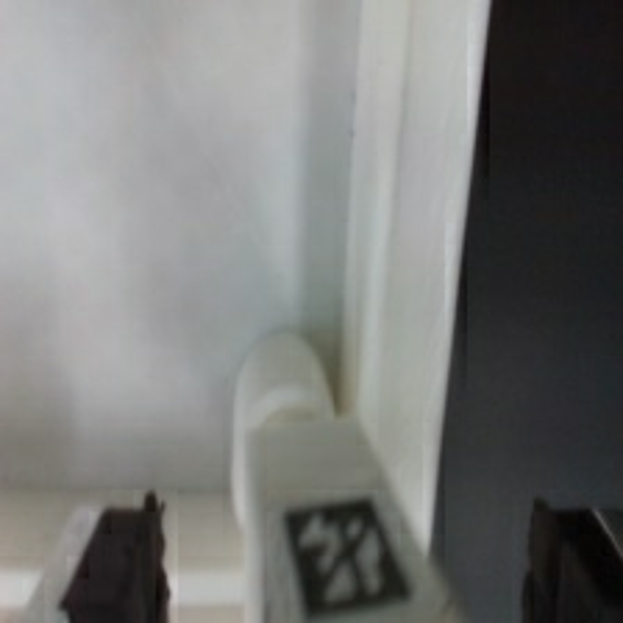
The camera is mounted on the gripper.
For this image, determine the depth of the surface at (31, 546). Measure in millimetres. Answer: 134 mm.
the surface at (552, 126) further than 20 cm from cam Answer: Nope.
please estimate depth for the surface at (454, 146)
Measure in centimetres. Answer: 12.2 cm.
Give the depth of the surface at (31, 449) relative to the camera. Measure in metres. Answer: 0.148 m.
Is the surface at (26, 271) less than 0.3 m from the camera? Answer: Yep.
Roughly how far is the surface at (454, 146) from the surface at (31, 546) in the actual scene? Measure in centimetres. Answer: 14.2 cm.
